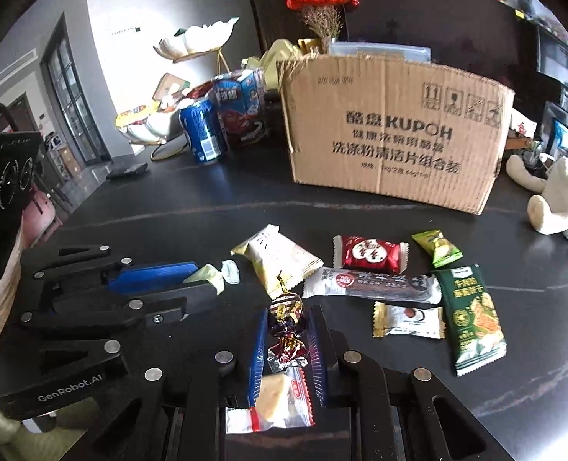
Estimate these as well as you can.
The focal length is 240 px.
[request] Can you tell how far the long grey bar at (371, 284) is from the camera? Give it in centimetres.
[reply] 15.9 cm.
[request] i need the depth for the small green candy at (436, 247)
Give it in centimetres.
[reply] 17.4 cm.
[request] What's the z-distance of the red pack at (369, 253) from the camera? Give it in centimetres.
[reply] 17.5 cm.
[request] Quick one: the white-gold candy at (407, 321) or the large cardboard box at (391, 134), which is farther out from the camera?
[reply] The large cardboard box.
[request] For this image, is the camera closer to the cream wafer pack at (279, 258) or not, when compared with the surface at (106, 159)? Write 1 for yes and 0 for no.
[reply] 1
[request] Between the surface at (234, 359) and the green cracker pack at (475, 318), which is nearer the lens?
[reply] The surface at (234, 359).
